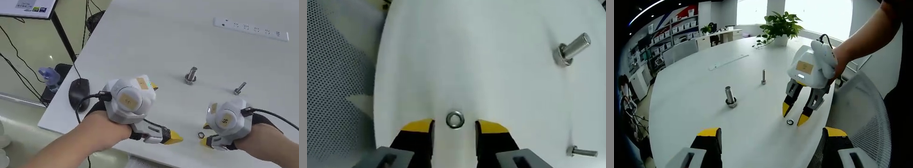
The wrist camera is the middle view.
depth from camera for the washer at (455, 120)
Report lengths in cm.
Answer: 12.3 centimetres
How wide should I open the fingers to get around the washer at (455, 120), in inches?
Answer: 0.8 inches
